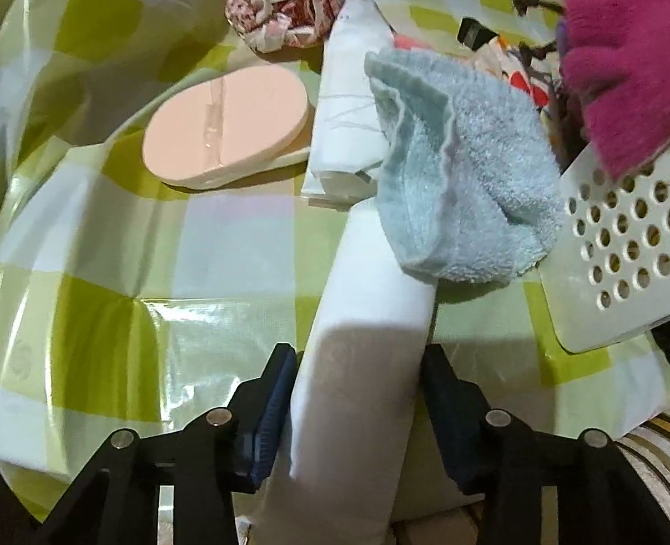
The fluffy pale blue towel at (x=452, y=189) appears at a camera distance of 4.1 inches.
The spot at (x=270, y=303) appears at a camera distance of 5.7 inches.
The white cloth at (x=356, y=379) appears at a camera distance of 4.1 inches.
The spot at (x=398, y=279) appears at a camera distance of 4.7 inches.
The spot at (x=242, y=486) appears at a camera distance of 2.7 inches.
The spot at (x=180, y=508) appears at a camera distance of 2.0 inches.
